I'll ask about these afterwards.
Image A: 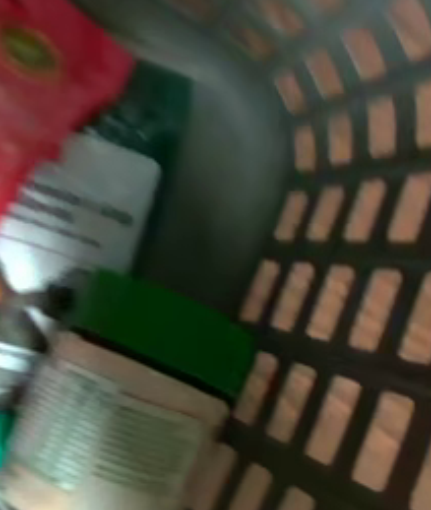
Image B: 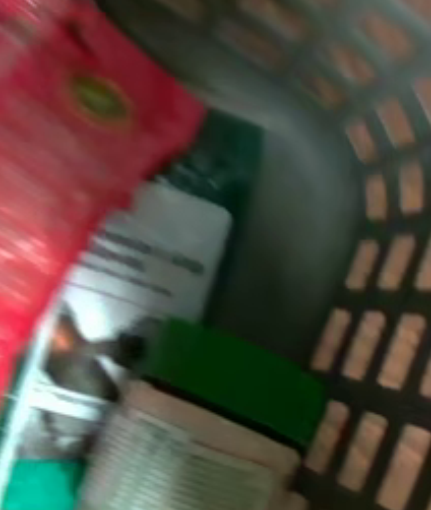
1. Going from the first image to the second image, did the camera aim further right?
no
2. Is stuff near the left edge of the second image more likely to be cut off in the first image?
yes
